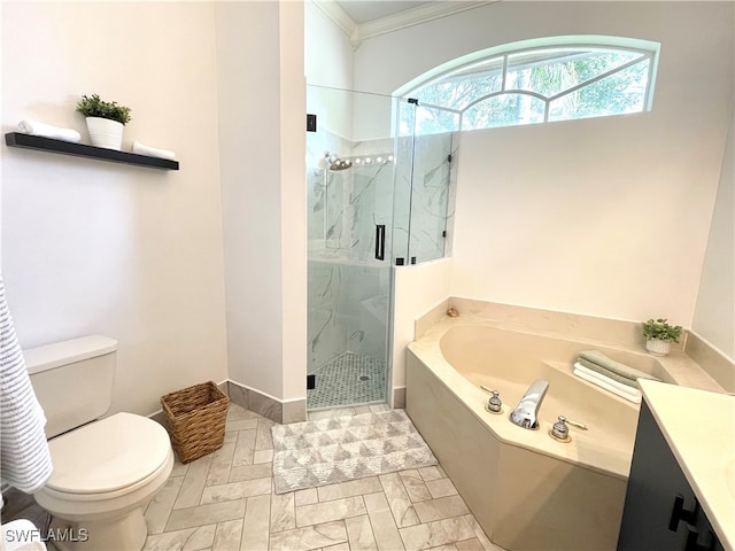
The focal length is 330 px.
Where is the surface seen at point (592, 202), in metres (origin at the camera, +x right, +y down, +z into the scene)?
(1.55, -0.50, 2.25)

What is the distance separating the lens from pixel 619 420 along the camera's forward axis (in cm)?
189

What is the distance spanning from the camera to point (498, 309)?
2.64m

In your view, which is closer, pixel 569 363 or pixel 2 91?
pixel 2 91

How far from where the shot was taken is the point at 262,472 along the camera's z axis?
1.72 metres

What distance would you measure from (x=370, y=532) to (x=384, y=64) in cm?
344

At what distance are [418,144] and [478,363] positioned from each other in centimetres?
181

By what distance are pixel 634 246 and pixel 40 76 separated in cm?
330

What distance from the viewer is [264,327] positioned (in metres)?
2.10

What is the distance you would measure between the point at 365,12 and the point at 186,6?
1.57 meters

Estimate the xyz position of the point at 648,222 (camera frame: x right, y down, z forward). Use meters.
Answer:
(1.84, -0.35, 2.13)

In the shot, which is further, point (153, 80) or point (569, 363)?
point (569, 363)

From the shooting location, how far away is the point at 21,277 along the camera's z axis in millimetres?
1355

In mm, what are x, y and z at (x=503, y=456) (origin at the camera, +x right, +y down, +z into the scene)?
(554, 736, 1324)

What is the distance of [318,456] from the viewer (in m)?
1.84

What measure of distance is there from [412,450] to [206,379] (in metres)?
1.42

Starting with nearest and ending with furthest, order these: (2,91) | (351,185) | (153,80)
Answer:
(2,91), (153,80), (351,185)

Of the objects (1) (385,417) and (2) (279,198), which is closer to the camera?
(2) (279,198)

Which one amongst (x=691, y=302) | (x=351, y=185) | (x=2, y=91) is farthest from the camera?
(x=351, y=185)

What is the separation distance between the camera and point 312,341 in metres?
2.54

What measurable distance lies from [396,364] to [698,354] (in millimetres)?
1841

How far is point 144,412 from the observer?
6.15ft

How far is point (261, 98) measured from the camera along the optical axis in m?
1.87
